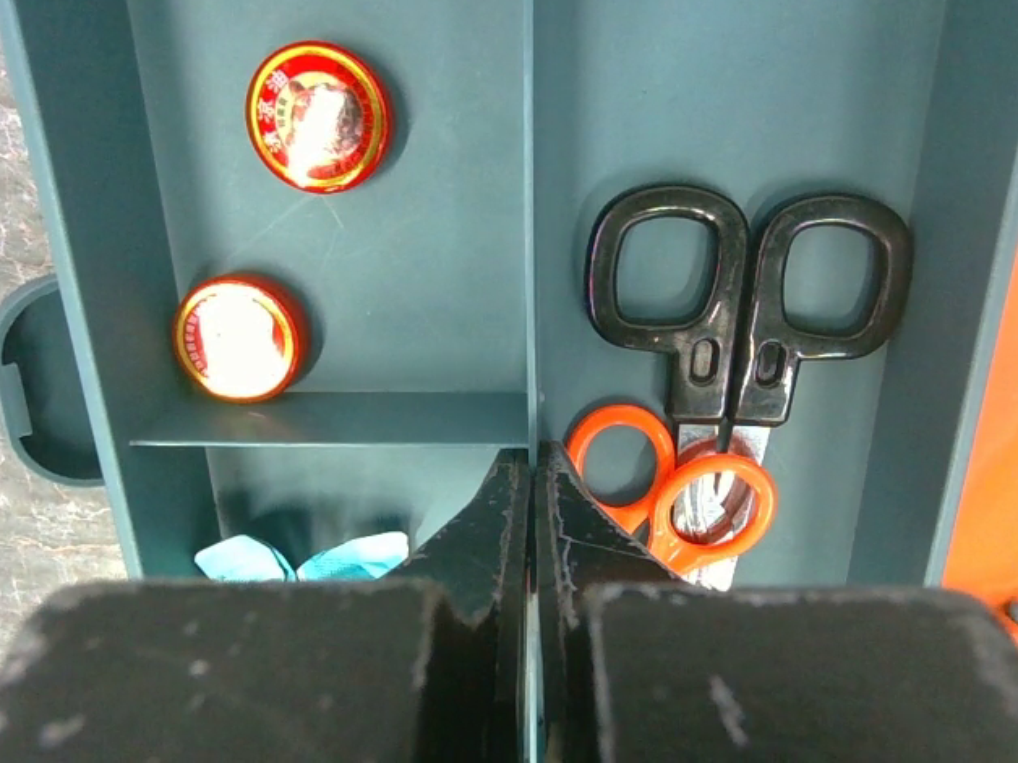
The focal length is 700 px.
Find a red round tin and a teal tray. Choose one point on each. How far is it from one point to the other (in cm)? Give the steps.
Red round tin: pixel (318, 114), depth ≈ 12.3 cm
Teal tray: pixel (761, 91), depth ≈ 13.1 cm
Difference in the image plane ≈ 8.1 cm
Depth difference = 13.1 - 12.3 = 0.8 cm
Straight-line distance = √(difference in the image plane² + depth difference²) = √(8.1² + 0.8²) = 8.1 cm
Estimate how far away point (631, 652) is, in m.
0.032
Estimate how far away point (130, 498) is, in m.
0.129
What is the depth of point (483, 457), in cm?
15.5
